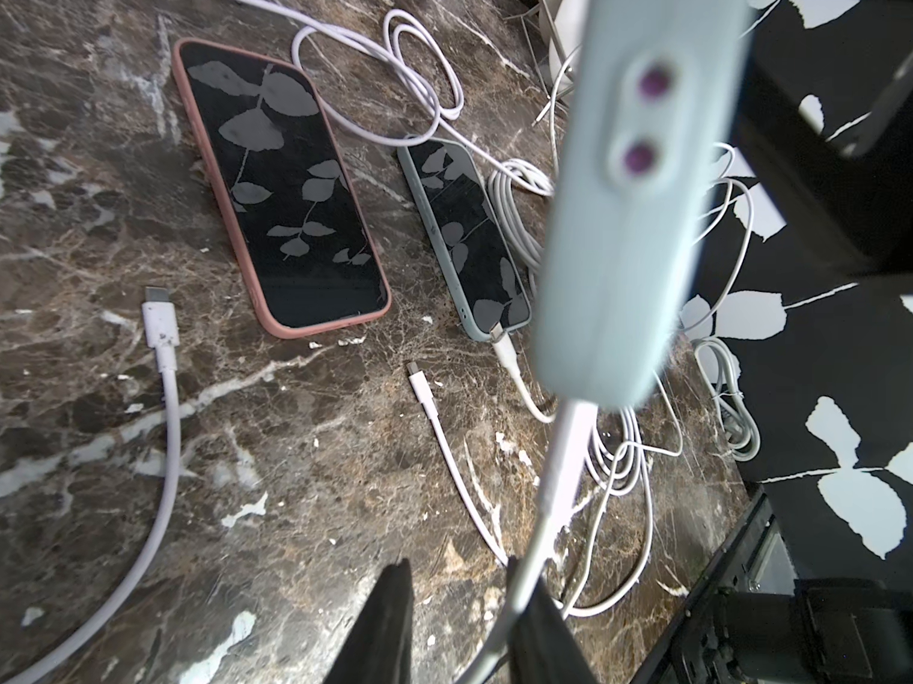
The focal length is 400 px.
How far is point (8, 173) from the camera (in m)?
0.146
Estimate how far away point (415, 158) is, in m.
0.288
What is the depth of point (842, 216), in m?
0.078
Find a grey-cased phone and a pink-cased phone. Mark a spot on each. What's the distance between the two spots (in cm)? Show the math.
Grey-cased phone: pixel (466, 236), depth ≈ 29.8 cm
Pink-cased phone: pixel (284, 192), depth ≈ 21.0 cm
Offset in the image plane ≈ 9.6 cm
Depth offset = 29.8 - 21.0 = 8.8 cm
Straight-line distance = √(offset in the image plane² + depth offset²) = √(9.6² + 8.8²) = 13.0 cm
